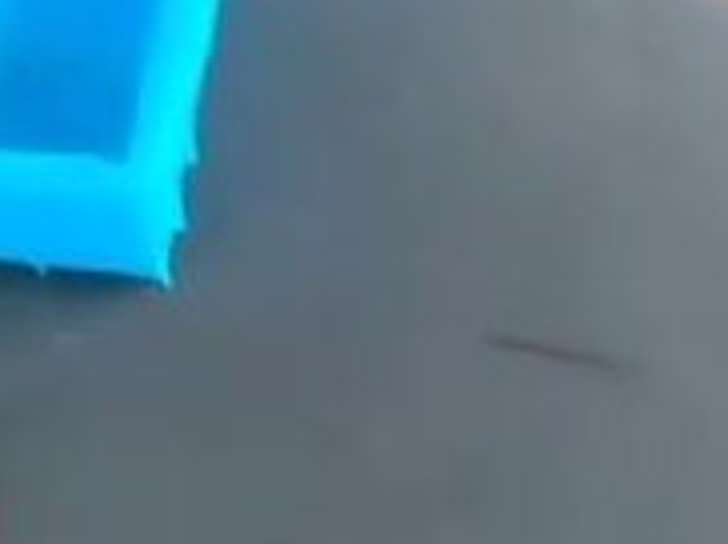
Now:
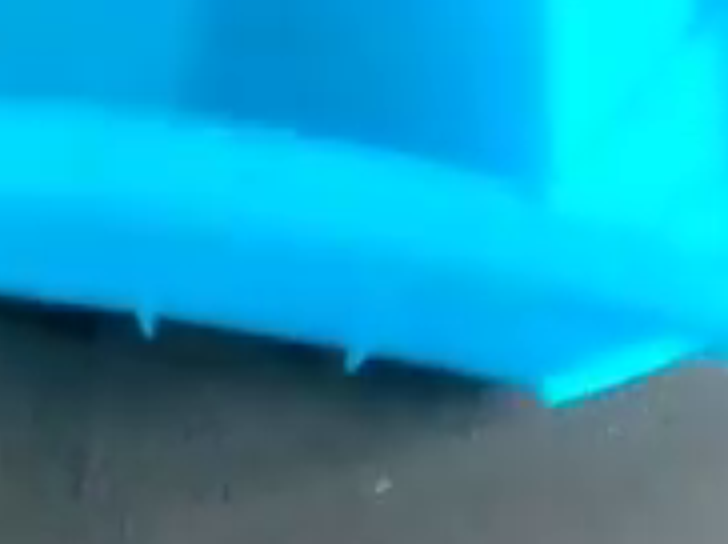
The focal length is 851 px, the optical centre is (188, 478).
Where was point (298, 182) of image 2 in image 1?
out of view
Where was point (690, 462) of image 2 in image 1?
[272, 319]
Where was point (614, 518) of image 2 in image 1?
[213, 354]
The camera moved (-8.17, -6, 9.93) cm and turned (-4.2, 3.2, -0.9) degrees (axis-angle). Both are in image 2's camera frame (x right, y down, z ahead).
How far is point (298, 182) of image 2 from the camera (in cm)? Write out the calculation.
Same point in image 1: out of view, so can't triangulate
Depth by eye ≈ 7.4 cm
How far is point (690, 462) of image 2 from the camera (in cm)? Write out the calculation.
Same point in image 1: (272, 319)
Lens distortion: too large to triangulate
Depth by eye ≈ 13.9 cm
